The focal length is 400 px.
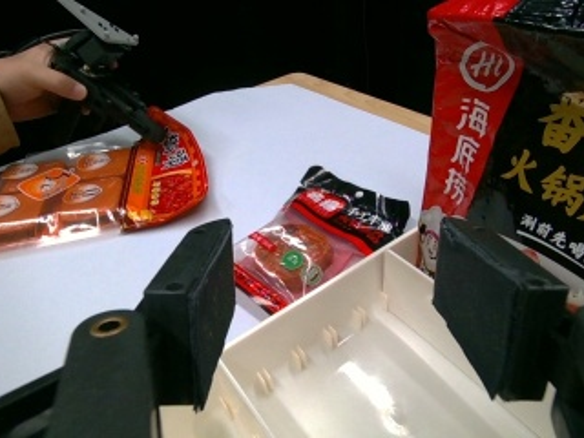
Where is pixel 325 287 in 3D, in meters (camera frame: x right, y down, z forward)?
(0.020, 0.041, 0.238)

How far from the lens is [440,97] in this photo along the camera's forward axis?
8.35 inches

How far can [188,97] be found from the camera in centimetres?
136.6

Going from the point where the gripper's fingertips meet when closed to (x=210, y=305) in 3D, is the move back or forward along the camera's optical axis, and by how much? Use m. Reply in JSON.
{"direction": "back", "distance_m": 0.033}

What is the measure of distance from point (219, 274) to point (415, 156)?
0.40 meters

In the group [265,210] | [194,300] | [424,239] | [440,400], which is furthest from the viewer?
[265,210]

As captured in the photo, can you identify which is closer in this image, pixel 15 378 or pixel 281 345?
pixel 281 345

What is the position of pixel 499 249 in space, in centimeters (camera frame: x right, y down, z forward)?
(4.3, 0.6, 8.0)

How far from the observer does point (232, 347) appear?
213 mm

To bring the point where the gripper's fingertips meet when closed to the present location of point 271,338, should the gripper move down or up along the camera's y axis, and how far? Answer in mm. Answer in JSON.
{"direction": "down", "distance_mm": 62}

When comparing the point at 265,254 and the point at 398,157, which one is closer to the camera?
the point at 265,254

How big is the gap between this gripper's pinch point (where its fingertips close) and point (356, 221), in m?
0.24

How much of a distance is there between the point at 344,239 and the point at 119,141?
362 millimetres

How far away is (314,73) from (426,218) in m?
1.51

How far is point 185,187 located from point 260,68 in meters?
1.19

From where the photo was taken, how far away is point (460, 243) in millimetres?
86

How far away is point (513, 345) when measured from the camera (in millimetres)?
68

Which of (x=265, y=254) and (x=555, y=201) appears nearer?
(x=555, y=201)

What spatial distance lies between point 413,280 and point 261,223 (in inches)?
6.76

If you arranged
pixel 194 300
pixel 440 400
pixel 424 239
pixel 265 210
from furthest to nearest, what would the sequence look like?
1. pixel 265 210
2. pixel 424 239
3. pixel 440 400
4. pixel 194 300

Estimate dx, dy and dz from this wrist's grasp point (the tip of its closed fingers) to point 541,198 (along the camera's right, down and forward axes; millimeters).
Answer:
(99, -16, 60)

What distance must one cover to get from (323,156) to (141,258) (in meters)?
0.23

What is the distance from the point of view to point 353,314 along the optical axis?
0.867ft

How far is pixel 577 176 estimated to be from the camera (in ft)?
0.52

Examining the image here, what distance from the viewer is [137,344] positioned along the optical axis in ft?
0.20

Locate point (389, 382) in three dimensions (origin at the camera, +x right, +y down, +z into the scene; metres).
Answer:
(0.060, 0.099, 0.239)

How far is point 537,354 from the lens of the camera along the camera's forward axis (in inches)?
2.69
